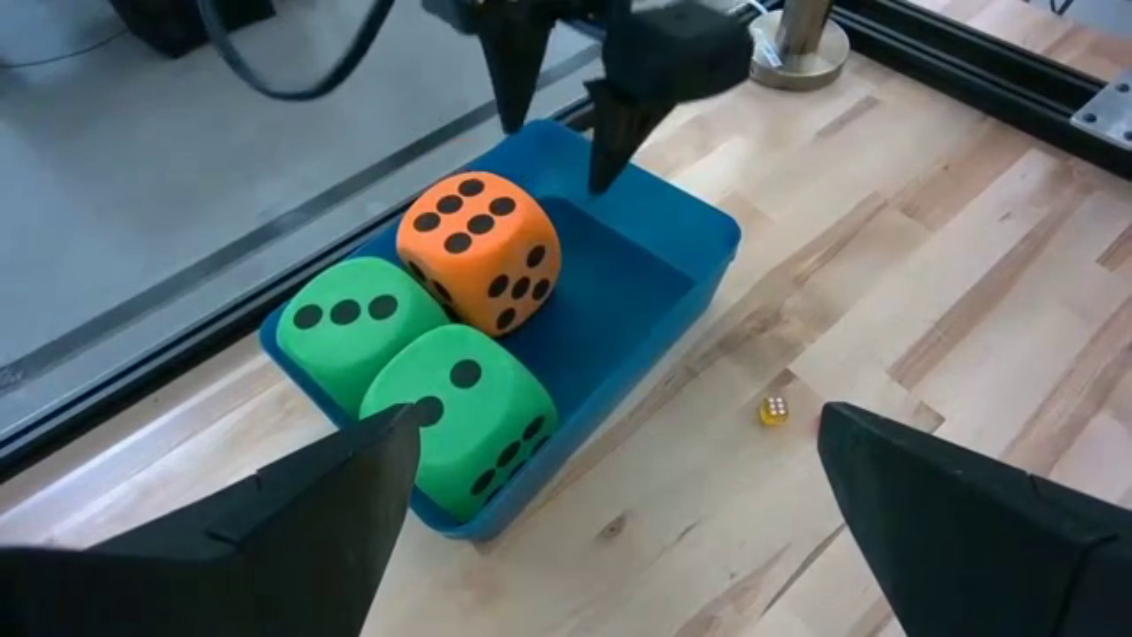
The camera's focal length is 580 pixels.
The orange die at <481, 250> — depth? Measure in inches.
~13.3 inches.
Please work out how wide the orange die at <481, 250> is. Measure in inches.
~4.1 inches.
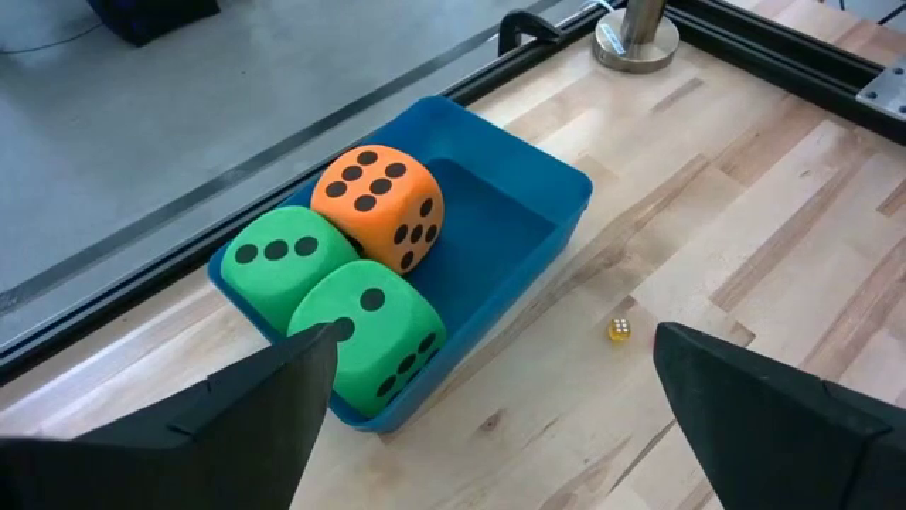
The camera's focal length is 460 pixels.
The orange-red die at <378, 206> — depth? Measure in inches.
~13.3 inches.
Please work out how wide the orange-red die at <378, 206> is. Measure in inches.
~4.1 inches.
